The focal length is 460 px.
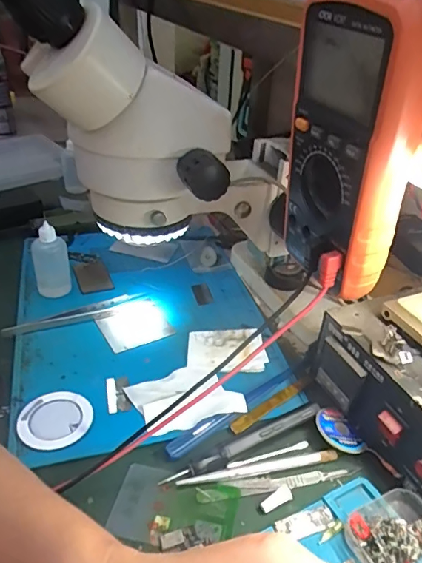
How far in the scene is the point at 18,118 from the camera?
867mm

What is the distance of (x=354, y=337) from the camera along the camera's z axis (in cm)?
36.0

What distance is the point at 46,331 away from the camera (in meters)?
0.473

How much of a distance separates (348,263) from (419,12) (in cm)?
14.1

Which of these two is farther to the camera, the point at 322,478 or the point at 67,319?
the point at 67,319

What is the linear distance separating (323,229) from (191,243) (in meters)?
0.320

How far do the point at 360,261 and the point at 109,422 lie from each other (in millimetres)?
239

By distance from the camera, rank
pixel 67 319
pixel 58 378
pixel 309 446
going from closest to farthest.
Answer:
pixel 309 446, pixel 58 378, pixel 67 319

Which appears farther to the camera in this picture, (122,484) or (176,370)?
(176,370)

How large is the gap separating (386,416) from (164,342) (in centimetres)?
22.3

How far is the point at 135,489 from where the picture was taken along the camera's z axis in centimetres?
33.9

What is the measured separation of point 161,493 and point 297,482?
0.340 feet

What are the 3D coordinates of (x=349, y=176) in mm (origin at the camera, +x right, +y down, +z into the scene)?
(82, -62, 273)

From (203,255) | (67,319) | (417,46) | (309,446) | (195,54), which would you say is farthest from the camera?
(195,54)

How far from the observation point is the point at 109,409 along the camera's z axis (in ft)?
1.293

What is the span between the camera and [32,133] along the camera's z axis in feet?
2.746

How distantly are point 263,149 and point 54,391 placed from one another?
0.970 feet

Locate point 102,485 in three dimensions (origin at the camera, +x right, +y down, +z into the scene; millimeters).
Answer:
(-79, 149, 339)

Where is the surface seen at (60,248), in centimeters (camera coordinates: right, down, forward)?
(-16.0, -3.4, 50.3)

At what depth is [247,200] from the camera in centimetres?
42.0

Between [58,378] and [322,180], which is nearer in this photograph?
[322,180]

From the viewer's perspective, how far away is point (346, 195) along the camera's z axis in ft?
0.916

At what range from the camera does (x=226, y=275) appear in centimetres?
57.0
